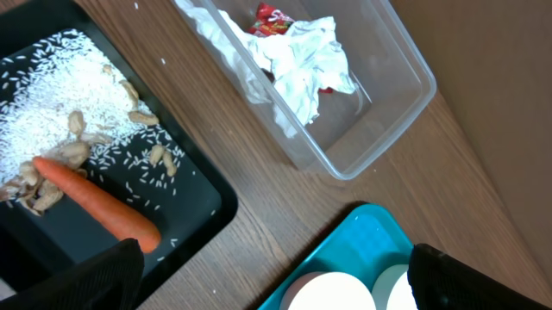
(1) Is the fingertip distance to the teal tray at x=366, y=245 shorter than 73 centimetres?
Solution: yes
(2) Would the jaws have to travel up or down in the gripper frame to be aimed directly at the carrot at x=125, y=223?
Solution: To aim directly at the carrot at x=125, y=223, the end effector must shift, in its own frame, down.
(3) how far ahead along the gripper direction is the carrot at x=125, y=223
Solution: Projected onto the approach axis, the distance from the fingertips to the carrot at x=125, y=223 comes to 13.7 centimetres.
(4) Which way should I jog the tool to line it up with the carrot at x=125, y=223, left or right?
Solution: To reach the carrot at x=125, y=223, the hand has to go left.
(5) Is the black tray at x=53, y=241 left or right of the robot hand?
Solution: The black tray at x=53, y=241 lies to the gripper's left.
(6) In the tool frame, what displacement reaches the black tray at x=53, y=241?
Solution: Measured from the fingertips in gripper coordinates, the black tray at x=53, y=241 lies 21.3 centimetres to the left, 11.7 centimetres down and 13.0 centimetres forward.
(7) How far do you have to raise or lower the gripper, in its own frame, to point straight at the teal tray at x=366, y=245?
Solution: In the tool frame, the vertical correction needed to align with the teal tray at x=366, y=245 is 21.2 centimetres down.
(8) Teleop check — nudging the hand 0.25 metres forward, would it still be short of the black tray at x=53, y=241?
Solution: no
